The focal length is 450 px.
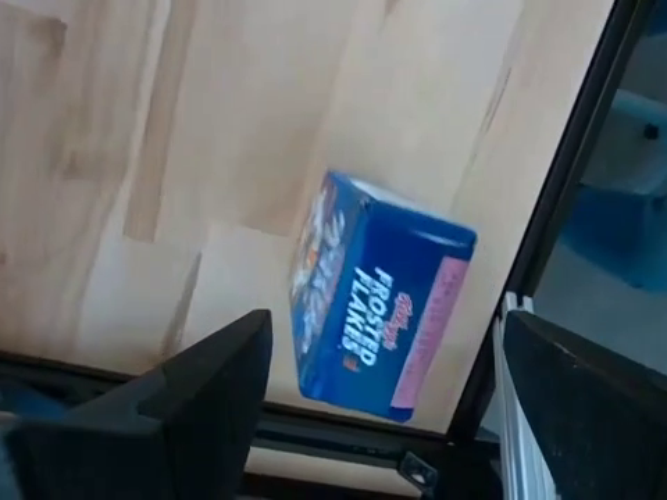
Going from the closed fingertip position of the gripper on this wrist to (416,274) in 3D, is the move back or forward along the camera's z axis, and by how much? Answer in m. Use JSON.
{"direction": "forward", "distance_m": 0.035}

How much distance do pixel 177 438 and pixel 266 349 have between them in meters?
0.040

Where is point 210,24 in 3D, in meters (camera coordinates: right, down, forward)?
(-0.063, -0.115, 0.232)

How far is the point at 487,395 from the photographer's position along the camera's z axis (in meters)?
0.302

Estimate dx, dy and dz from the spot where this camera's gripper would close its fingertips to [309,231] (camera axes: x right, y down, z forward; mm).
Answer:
(-28, -30, 138)

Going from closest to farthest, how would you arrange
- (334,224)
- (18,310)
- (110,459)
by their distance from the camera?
(110,459), (334,224), (18,310)

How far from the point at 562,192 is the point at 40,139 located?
296 mm

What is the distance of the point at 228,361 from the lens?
7.9 cm

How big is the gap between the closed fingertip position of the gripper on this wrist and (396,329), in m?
0.040

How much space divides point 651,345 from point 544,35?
4.304 feet

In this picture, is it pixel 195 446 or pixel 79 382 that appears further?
pixel 79 382

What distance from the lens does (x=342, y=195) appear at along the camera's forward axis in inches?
7.07

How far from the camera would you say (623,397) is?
6.4 cm

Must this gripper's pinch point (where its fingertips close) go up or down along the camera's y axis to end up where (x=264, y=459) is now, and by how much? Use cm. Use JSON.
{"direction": "down", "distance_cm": 11.4}

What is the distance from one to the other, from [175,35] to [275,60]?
5.1 centimetres

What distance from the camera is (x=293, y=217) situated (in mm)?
261

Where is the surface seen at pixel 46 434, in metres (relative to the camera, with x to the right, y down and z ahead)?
(-0.025, 0.016, 0.040)

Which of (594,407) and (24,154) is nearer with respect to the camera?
(594,407)

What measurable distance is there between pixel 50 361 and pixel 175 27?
0.199 meters

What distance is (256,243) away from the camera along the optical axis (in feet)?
0.862

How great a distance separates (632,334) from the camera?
3.969 feet

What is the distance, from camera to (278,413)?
0.283m

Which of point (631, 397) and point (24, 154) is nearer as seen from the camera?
point (631, 397)

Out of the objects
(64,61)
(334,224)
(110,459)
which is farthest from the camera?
(64,61)

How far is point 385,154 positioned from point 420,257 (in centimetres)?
12.9

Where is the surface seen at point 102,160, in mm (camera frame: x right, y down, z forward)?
(-122, -47, 243)

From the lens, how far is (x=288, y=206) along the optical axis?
26.0cm
